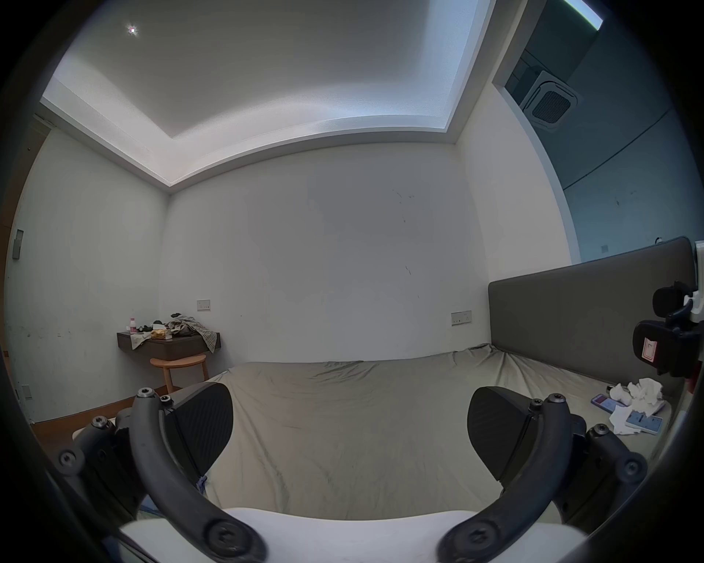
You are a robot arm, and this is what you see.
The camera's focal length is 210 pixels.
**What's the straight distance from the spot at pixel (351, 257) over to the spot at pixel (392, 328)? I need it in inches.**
24.3 in.

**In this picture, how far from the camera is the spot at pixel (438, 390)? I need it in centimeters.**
83.9 cm.

